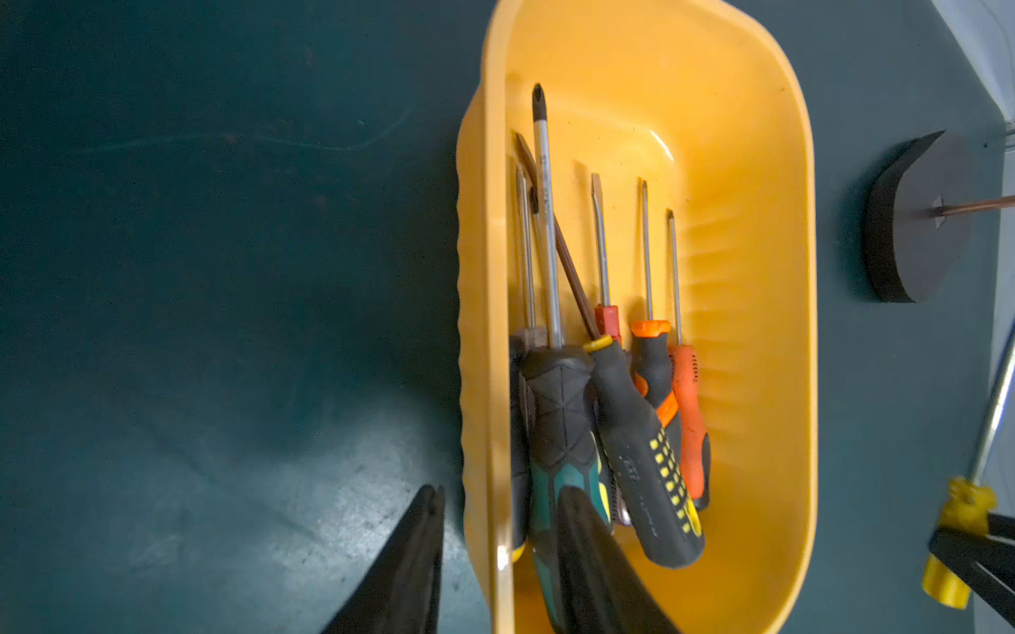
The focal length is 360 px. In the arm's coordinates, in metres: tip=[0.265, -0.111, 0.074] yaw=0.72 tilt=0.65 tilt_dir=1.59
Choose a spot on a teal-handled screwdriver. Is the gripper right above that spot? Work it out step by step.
Teal-handled screwdriver: at (558, 366)
Spot straight below the gripper: (503, 509)
Gap right in the picture ≈ 0.036 m
Gap up in the picture ≈ 0.031 m
Picture right, in the arm's axes = (cos(yaw), sin(yaw)) = (cos(0.72), sin(0.72)) = (0.752, 0.659)
Picture up, in the arm's axes = (-sin(yaw), cos(yaw)) = (-0.659, 0.752)
Move = gap right * picture right + gap up * picture up = 0.036 * (0.752, 0.659) + 0.031 * (-0.659, 0.752) = (0.007, 0.047) m
New position = tip + move = (0.265, -0.111) + (0.007, 0.047) = (0.272, -0.064) m
Length of the move = sqrt(0.007^2 + 0.047^2) = 0.048 m
Lined up (within 0.02 m)? 0.048 >= 0.02, so no
